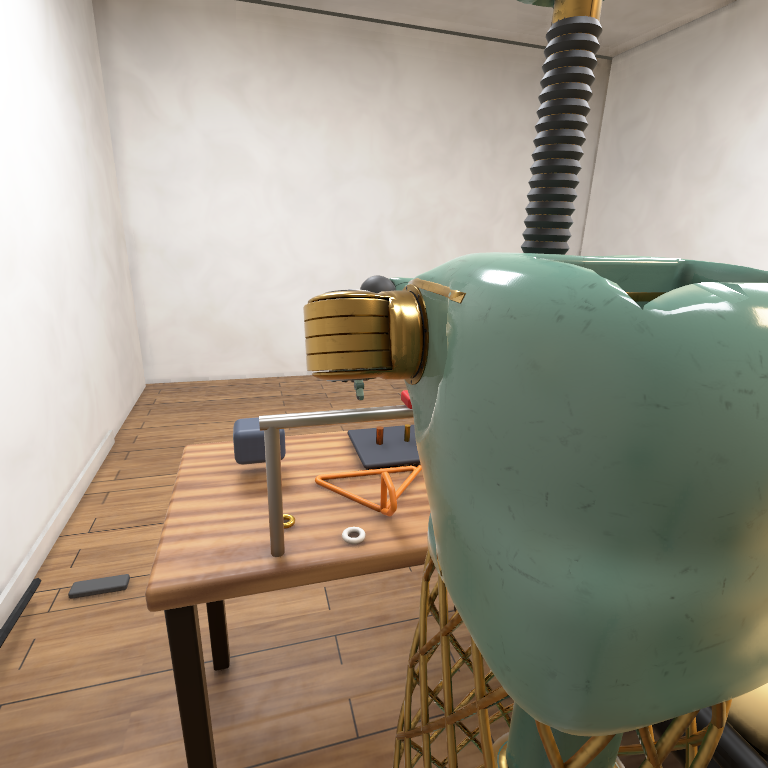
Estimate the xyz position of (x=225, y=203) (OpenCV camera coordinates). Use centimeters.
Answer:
(-131.7, -150.0, 383.0)

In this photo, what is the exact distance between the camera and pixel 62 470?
2.23 metres

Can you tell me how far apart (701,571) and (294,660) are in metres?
1.59

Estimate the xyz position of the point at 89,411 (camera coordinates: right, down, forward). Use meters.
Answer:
(-1.686, 0.157, 2.637)

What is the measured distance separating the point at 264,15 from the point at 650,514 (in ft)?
14.65

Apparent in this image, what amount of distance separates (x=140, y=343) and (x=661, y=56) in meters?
4.97

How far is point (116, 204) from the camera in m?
3.46

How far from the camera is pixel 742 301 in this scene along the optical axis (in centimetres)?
24.1

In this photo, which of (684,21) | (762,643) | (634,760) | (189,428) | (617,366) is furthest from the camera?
(684,21)

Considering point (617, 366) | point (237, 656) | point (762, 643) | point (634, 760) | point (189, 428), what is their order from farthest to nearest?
point (189, 428), point (237, 656), point (634, 760), point (762, 643), point (617, 366)

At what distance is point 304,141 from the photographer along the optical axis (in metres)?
3.85

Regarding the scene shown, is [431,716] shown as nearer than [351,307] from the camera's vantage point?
No

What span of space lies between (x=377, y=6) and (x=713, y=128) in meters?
2.65

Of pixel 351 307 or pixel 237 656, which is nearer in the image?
pixel 351 307

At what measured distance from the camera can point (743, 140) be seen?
3200mm

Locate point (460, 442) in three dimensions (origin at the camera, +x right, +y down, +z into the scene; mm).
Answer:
(55, 42, 331)

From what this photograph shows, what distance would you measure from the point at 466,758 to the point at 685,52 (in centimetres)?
476.9

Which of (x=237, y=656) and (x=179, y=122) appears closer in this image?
(x=237, y=656)

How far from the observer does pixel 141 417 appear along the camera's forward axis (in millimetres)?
3398

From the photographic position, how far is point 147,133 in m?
3.53

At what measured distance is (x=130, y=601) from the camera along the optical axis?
1752 millimetres

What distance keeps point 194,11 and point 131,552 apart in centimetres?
374.1

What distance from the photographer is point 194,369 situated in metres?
4.18
